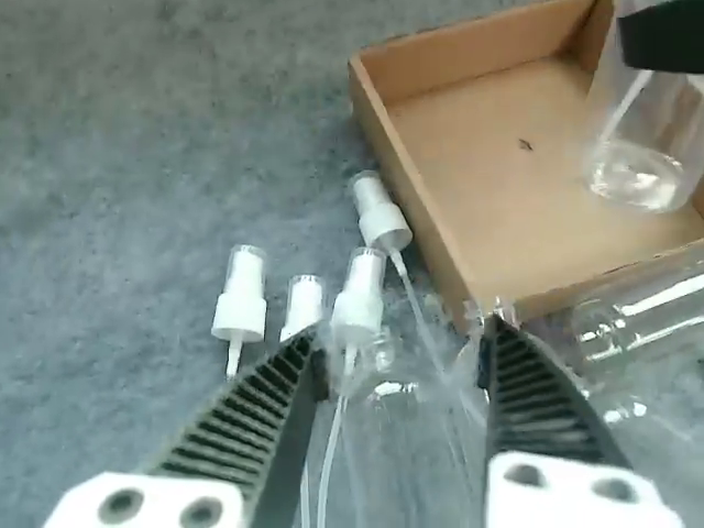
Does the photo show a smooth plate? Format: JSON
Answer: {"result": false}
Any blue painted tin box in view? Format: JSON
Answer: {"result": false}
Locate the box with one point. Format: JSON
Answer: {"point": [484, 144]}
